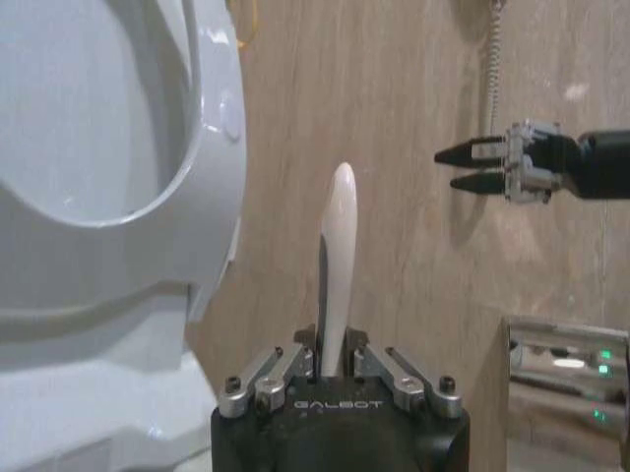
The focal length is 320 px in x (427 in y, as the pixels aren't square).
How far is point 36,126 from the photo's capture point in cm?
31.0

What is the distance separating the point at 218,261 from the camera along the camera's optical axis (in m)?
0.419

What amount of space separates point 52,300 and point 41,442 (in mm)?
89

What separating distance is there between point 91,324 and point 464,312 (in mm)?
569

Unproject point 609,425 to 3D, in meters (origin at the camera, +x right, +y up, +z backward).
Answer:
(0.391, -0.187, -0.429)

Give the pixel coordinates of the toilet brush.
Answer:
(338,259)

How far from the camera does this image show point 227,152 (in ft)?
1.296

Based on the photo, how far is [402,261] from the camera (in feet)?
2.095

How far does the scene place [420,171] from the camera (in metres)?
0.646

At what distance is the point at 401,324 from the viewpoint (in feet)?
2.056

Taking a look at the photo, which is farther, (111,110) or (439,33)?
(439,33)

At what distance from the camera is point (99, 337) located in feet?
1.107

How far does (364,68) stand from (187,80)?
403mm

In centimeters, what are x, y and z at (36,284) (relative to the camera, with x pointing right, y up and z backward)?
(-23.9, -2.8, -26.6)

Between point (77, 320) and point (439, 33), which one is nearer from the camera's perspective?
point (77, 320)

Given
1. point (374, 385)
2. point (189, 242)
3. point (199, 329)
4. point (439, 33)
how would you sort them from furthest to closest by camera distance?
point (199, 329) → point (439, 33) → point (189, 242) → point (374, 385)

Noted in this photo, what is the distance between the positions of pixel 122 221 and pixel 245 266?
0.473 meters

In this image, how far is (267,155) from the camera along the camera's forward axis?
787 mm
